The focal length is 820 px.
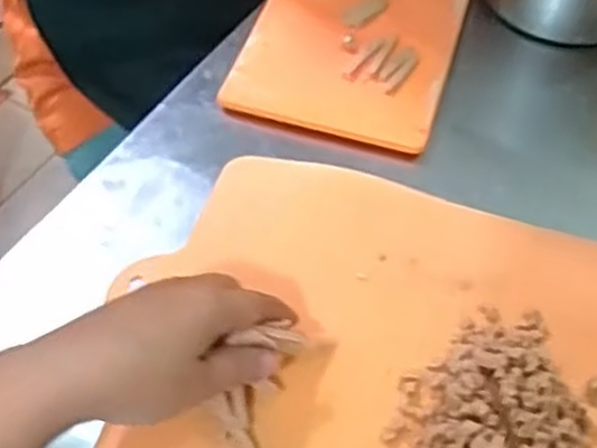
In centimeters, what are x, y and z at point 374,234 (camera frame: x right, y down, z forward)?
(4.6, 0.6, 49.4)

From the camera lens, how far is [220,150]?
1.770 ft

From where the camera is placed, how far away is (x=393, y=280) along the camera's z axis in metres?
0.477

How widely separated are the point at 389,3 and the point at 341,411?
0.333 m

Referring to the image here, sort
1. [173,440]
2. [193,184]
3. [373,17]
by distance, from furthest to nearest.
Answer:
[373,17] → [193,184] → [173,440]

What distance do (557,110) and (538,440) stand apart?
0.305 m

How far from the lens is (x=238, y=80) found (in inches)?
22.32

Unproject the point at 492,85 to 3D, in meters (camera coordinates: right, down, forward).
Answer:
(0.157, -0.113, 0.664)

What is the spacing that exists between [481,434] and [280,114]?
25.5 centimetres

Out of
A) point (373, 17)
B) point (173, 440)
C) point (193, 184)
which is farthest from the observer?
point (373, 17)

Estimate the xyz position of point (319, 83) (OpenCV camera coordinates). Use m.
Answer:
(0.015, -0.097, 0.565)

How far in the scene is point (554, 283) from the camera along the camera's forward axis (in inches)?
18.82

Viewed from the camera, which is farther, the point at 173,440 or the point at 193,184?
the point at 193,184

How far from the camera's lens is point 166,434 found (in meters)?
0.410

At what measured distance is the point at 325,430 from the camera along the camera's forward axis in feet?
1.382

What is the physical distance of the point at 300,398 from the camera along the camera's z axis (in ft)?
1.414

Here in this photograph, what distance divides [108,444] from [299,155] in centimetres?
22.4

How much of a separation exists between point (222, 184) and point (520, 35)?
0.284 m

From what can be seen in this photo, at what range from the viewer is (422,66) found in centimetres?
57.7

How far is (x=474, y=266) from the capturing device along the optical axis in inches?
19.08

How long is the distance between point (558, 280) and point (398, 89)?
17.2 cm
